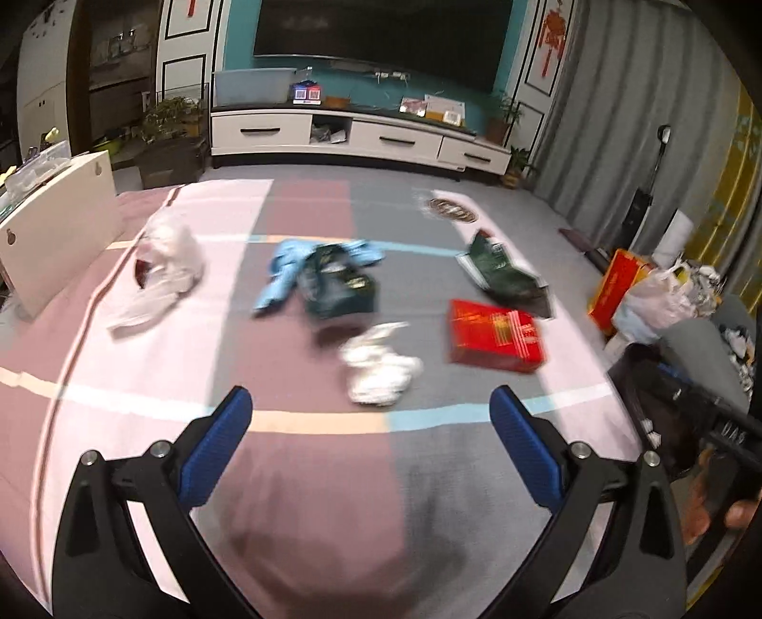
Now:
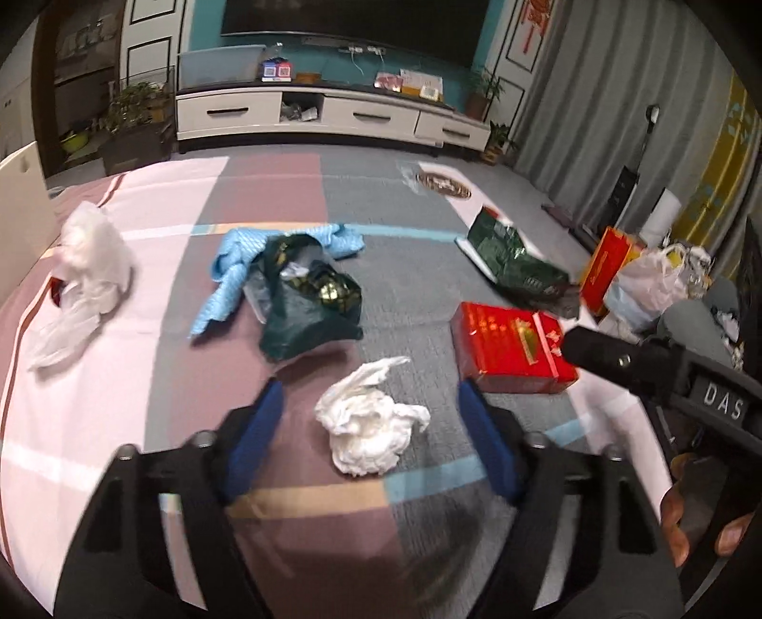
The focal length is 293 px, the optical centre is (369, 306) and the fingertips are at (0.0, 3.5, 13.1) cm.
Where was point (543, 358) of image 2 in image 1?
[513, 343]
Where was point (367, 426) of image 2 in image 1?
[374, 368]
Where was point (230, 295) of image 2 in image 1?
[286, 284]
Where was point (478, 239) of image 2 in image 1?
[476, 255]
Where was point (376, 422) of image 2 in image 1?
[382, 366]
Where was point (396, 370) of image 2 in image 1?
[398, 331]
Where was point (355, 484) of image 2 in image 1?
[364, 413]
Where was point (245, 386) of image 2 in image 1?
[294, 345]
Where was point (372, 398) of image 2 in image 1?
[379, 349]
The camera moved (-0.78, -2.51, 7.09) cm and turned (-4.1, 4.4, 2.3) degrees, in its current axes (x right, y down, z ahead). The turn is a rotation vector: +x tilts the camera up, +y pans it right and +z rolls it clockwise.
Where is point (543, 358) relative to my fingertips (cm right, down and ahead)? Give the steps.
Same point in image 1: (513, 343)
Lens distortion: too large to triangulate
Depth ≈ 16.9 cm
Right of the camera ≈ 11.7 cm
Down from the camera ≈ 3.5 cm
From the fingertips = (right, down, depth) − fingertips = (11.7, 3.5, 16.9) − (0.0, 3.5, 13.1) = (11.7, 0.0, 3.8) cm
Would closing now pinch that exact spot? no
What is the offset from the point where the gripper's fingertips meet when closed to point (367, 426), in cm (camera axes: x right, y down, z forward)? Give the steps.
Same point in image 1: (374, 368)
Lens distortion: too large to triangulate
Depth ≈ 11.7 cm
Right of the camera ≈ -0.1 cm
Down from the camera ≈ 5.1 cm
From the fingertips = (right, down, depth) − fingertips = (-0.1, 5.1, 11.7) − (0.0, 3.5, 13.1) = (-0.1, 1.6, -1.4) cm
Would closing now pinch that exact spot? maybe
